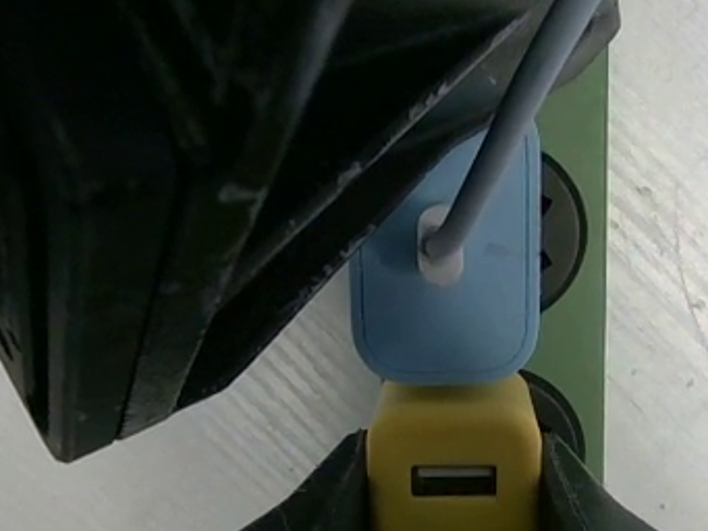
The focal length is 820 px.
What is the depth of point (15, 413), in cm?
18.8
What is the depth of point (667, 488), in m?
0.20
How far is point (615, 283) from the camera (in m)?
0.19
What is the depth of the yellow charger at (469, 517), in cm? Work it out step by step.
True span ≈ 2.5 cm
Opposite edges: (370, 517), (536, 517)
Span in pixels = 536 − 370 = 166 px
Depth = focal length × true span / span in pixels = 820 × 2.5 / 166 = 12.3 cm
